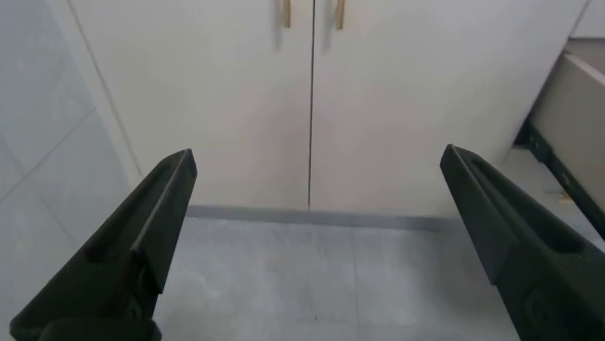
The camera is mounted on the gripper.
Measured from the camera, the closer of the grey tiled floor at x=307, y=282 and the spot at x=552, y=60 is the spot at x=552, y=60.
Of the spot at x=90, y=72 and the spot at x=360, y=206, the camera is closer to the spot at x=90, y=72.
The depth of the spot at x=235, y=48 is 0.59 metres.
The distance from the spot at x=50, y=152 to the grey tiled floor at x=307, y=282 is 0.63 metres.
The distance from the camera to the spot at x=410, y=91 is 0.62 metres.
